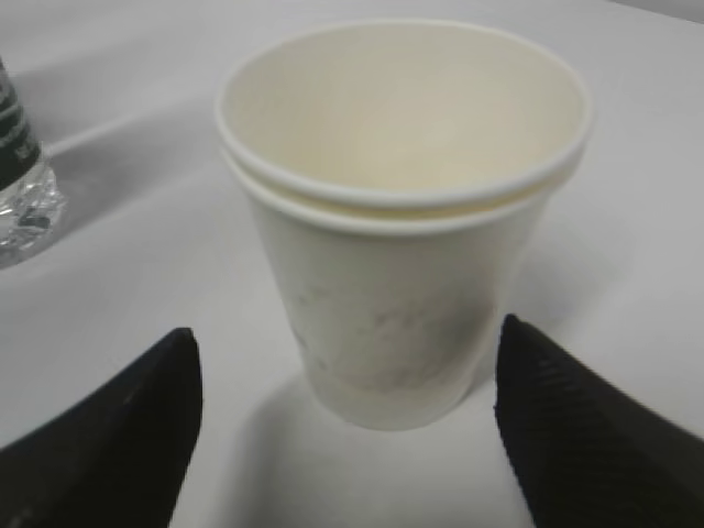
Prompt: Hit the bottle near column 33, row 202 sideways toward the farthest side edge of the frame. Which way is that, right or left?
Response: right

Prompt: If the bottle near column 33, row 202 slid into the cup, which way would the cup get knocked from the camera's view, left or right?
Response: right

